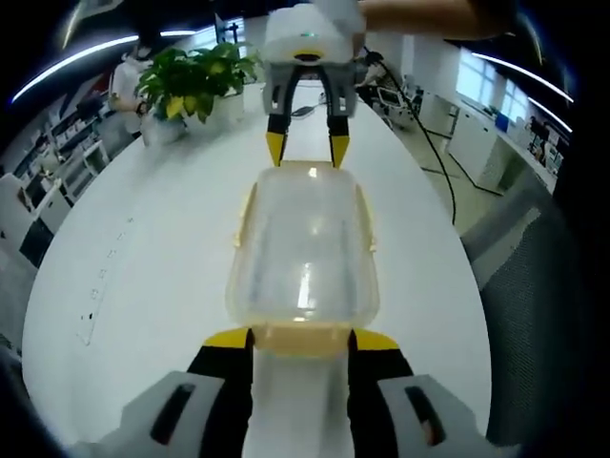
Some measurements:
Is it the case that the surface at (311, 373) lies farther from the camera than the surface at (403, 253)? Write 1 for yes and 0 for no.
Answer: 0
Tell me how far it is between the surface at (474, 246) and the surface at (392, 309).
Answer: 19.3cm
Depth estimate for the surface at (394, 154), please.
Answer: 41.0cm
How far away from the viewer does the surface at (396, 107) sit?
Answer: 210.9cm
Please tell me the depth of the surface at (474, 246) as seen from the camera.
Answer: 23.4cm
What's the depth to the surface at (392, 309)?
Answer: 19.3cm
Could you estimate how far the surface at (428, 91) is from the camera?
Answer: 231.7cm
